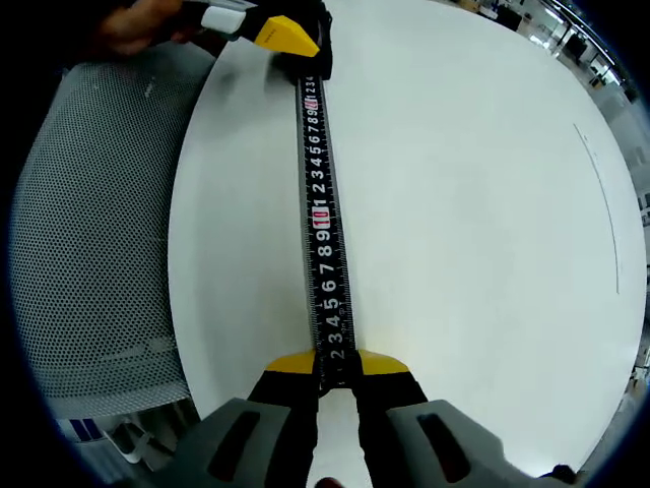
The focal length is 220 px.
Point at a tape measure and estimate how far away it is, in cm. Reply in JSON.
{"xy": [323, 244], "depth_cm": 12.5}
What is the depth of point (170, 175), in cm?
17.4
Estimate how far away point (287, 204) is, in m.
0.141
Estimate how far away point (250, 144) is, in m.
0.152
